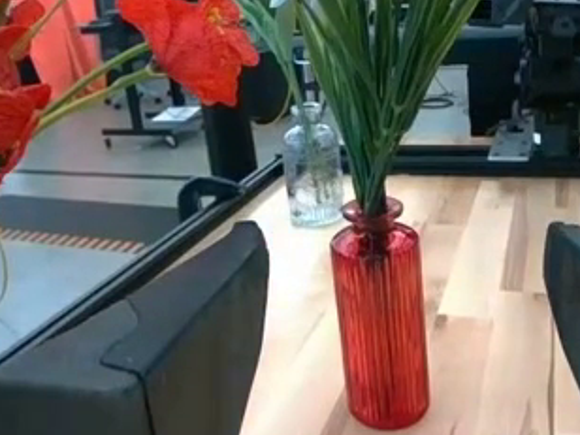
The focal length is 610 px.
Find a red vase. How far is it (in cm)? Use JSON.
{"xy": [375, 245], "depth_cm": 34.4}
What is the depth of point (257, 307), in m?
0.095
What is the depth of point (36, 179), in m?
3.716
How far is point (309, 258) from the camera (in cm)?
58.4
